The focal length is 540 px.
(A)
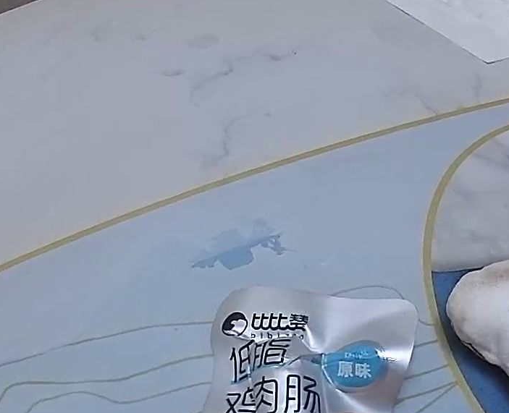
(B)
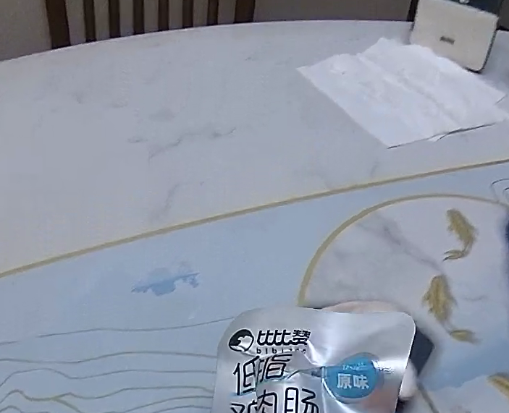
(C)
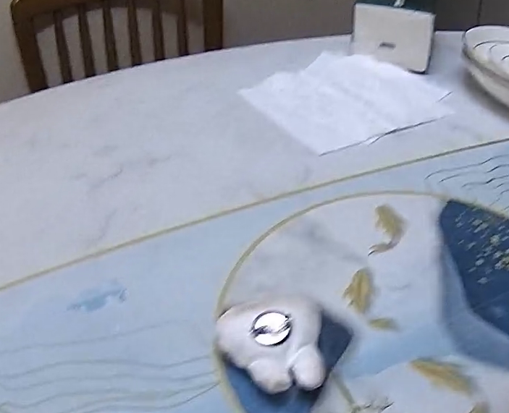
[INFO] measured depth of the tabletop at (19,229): 0.362 m
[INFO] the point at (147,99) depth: 0.518 m
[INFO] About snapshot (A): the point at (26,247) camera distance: 0.222 m
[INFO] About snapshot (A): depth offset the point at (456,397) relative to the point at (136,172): -0.089 m
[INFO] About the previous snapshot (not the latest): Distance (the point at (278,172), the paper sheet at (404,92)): 0.173 m
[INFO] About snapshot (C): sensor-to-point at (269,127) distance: 0.461 m
